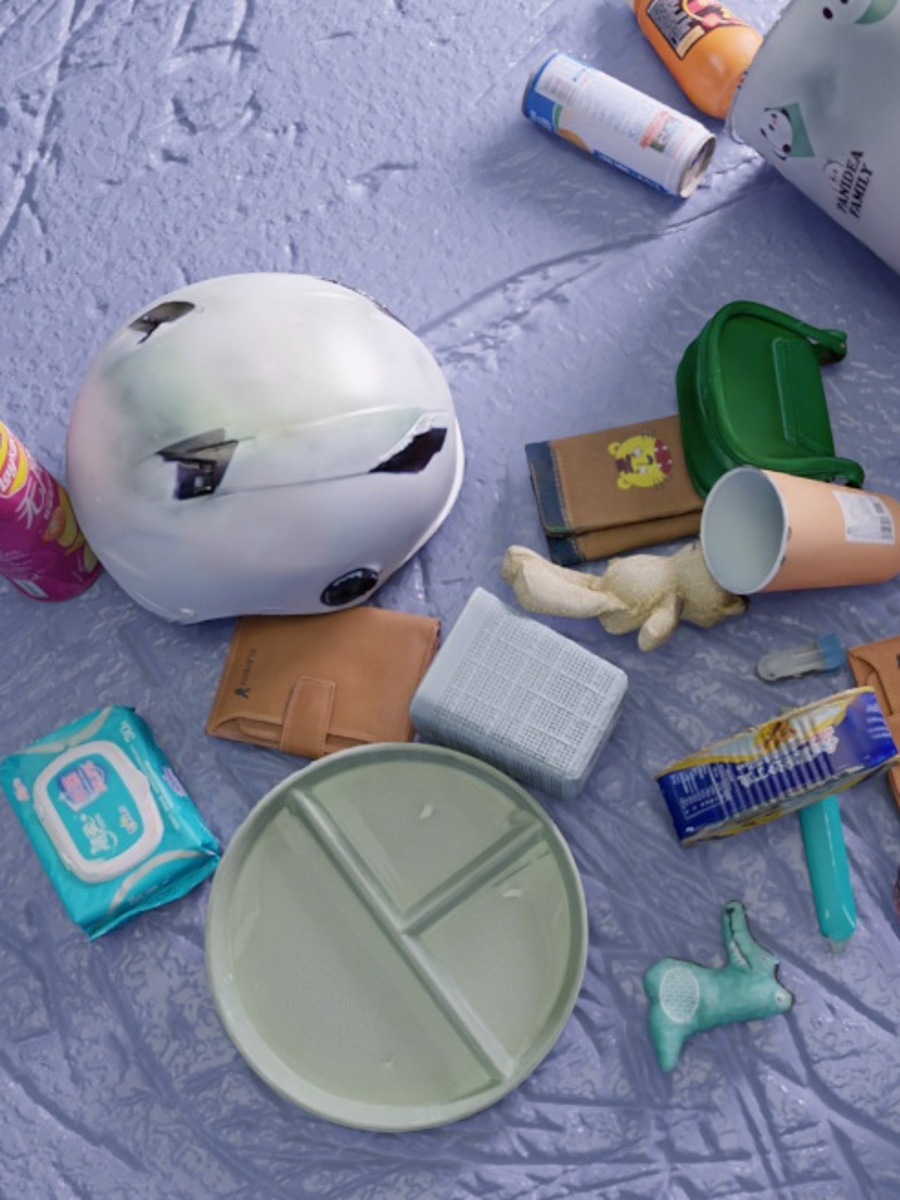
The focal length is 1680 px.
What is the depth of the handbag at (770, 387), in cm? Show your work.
Opposite edges: (725, 305), (861, 486)
Physical size ≈ 14.9 cm
Apparent size = sqrt((861 - 725)^2 + (486 - 305)^2) = 226 px
Depth = focal length * physical size / apparent size = 1680 * 14.9 / 226 = 110.8 cm
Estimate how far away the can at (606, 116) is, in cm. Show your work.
Opposite edges: (531, 79), (706, 171)
Physical size ≈ 14.1 cm
Apparent size = sqrt((706 - 531)^2 + (171 - 79)^2) = 198 px
Depth = focal length * physical size / apparent size = 1680 * 14.1 / 198 = 119.6 cm
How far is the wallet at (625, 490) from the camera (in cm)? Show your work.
Opposite edges: (536, 508), (689, 471)
Physical size ≈ 10.5 cm
Apparent size = sqrt((689 - 536)^2 + (508 - 471)^2) = 157 px
Depth = focal length * physical size / apparent size = 1680 * 10.5 / 157 = 112.4 cm
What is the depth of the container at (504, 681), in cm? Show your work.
Opposite edges: (434, 655), (606, 741)
Physical size ≈ 11.9 cm
Apparent size = sqrt((606 - 434)^2 + (741 - 655)^2) = 192 px
Depth = focal length * physical size / apparent size = 1680 * 11.9 / 192 = 104.1 cm
